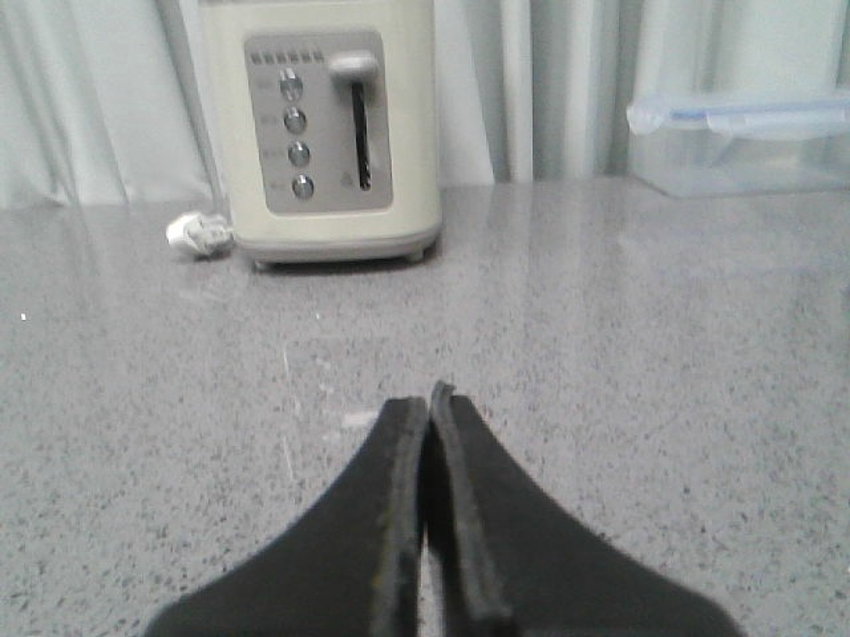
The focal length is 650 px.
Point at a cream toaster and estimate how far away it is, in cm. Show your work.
Position in the image: (334, 126)
Edges: (216, 134), (435, 125)
Size in the image = sqrt((435 - 216)^2 + (134 - 125)^2) = 219 px
True size ≈ 14.3 cm
Depth = focal length * true size / size in the image = 650 * 14.3 / 219 = 42.4 cm
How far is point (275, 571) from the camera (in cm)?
6.6
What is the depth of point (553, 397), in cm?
29.5
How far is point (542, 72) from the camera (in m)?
0.681
